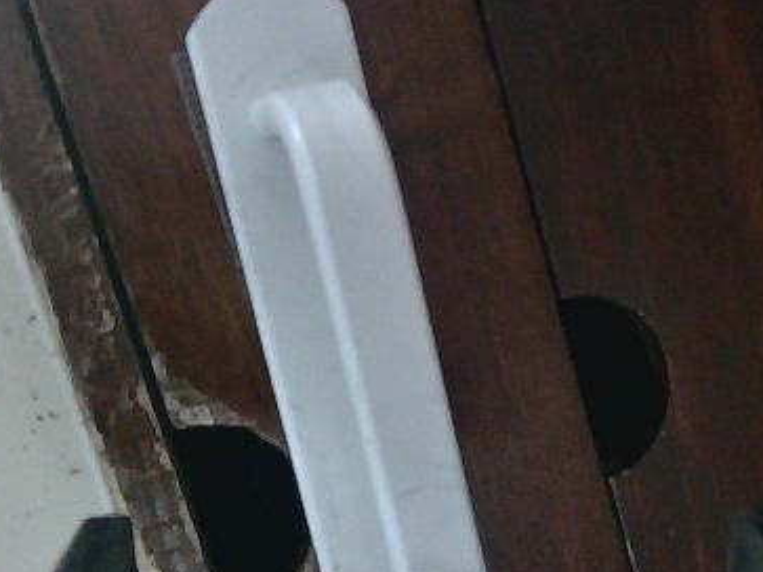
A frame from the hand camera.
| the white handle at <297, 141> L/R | left |
